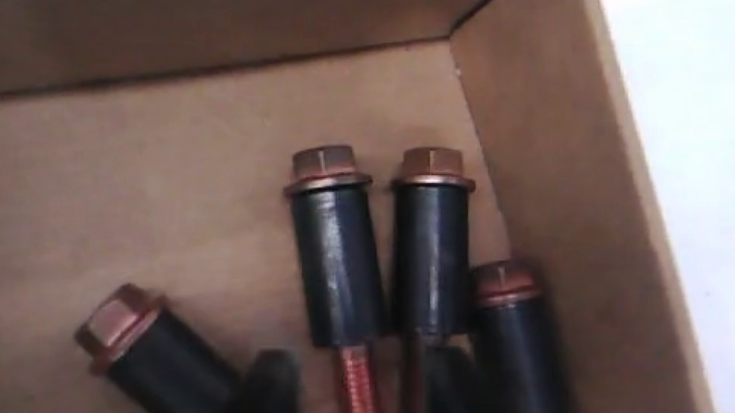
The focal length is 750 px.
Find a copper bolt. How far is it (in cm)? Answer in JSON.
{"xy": [507, 281], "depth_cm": 17.8}
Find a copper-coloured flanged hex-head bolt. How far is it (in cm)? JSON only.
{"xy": [327, 189], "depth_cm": 16.9}
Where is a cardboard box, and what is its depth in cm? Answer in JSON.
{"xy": [83, 133], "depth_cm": 16.8}
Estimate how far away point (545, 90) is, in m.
0.162
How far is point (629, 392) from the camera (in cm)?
15.6
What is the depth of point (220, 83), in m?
0.178
